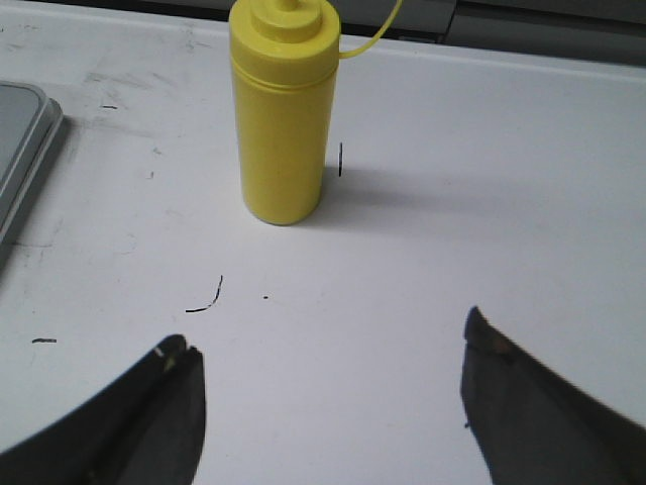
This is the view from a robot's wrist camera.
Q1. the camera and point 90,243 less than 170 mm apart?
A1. Nope

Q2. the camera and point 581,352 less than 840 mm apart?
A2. Yep

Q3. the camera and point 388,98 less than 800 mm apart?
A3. Yep

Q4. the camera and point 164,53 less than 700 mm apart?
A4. Yep

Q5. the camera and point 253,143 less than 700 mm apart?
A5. Yep

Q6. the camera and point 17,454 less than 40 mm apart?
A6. Nope

